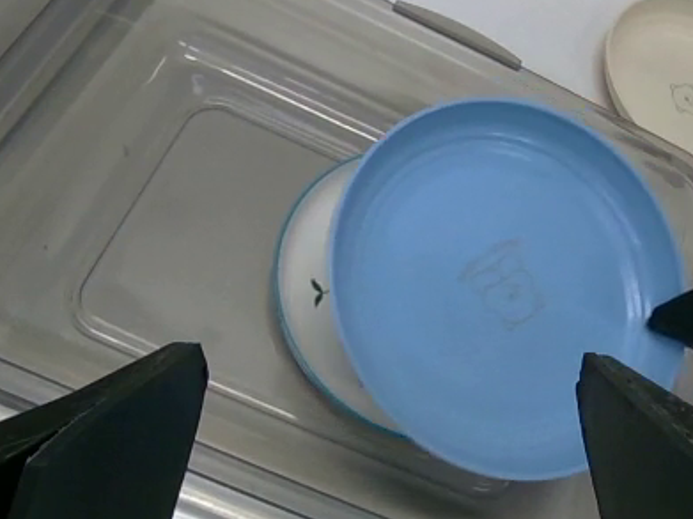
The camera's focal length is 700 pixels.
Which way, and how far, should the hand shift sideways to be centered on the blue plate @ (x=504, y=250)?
Right by 5 cm.
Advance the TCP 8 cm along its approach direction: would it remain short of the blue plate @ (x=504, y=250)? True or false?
True.
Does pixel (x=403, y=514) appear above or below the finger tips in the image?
Below.
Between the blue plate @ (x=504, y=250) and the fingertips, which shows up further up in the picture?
The blue plate @ (x=504, y=250).
